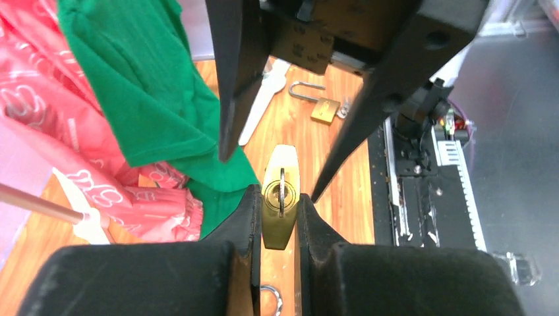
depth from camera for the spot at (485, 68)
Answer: approximately 58.3 cm
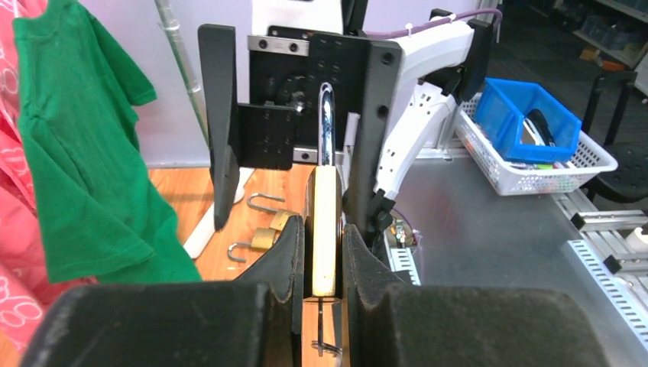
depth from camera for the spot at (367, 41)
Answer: approximately 20.8 cm
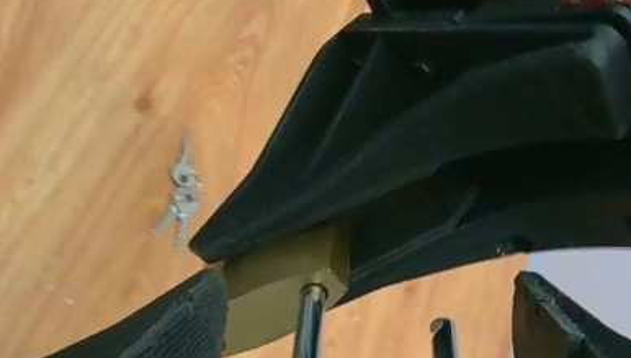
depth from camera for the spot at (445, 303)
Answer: approximately 77.1 cm
